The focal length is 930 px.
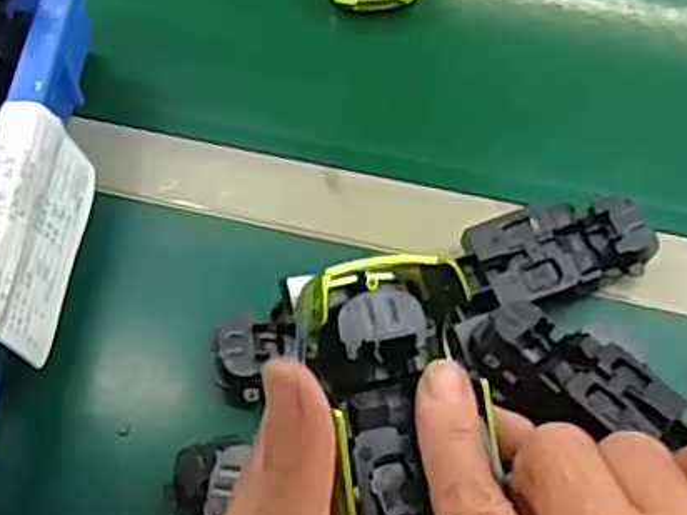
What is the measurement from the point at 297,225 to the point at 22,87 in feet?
0.478

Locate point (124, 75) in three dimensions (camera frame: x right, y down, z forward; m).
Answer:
(-0.126, -0.104, 0.530)

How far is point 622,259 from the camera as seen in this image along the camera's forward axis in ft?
1.395

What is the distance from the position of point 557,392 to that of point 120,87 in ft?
1.007

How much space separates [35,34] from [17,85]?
3.3cm

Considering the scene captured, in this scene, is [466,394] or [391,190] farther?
[391,190]

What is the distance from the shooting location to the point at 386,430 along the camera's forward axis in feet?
0.859

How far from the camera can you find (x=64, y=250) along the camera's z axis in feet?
1.345

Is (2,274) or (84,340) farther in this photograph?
(84,340)

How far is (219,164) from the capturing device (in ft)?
1.533

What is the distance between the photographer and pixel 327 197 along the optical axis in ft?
1.525

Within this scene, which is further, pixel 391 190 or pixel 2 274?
pixel 391 190

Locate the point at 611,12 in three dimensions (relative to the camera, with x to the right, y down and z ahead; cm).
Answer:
(14.8, -13.6, 52.3)

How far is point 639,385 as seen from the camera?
37.6 cm

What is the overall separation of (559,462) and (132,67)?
38.0 centimetres

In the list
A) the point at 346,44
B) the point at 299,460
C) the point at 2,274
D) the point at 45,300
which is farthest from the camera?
the point at 346,44

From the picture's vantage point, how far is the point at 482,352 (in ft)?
1.261

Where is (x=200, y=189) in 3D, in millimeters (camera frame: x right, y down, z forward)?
(-71, -34, 463)

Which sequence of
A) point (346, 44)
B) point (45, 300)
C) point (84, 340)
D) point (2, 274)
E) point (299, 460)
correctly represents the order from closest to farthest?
point (299, 460) → point (2, 274) → point (45, 300) → point (84, 340) → point (346, 44)

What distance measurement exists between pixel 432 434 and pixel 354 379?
0.029 metres

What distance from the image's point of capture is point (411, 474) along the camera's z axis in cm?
26.0

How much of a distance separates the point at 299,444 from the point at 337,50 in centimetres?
34.1

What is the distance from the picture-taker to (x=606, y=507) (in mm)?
221
